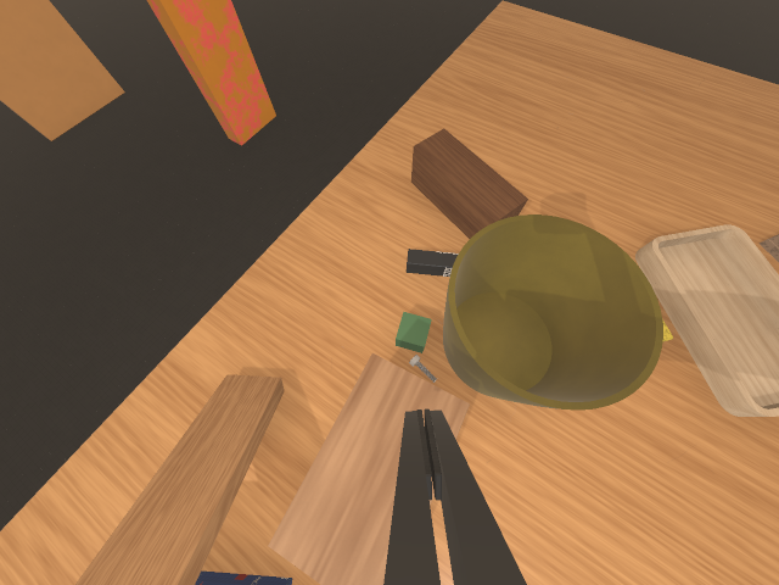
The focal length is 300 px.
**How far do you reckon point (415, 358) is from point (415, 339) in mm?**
23

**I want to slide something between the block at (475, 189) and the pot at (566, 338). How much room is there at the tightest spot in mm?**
45

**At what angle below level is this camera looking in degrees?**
67

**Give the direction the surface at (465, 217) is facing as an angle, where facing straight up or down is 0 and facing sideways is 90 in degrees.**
90

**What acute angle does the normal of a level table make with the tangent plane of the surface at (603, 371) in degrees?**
6

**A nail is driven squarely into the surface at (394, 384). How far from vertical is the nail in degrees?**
0

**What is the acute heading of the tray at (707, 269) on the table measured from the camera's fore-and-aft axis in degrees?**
8

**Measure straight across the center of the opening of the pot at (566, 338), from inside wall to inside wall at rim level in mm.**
130

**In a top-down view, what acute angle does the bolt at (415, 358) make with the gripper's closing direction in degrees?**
47

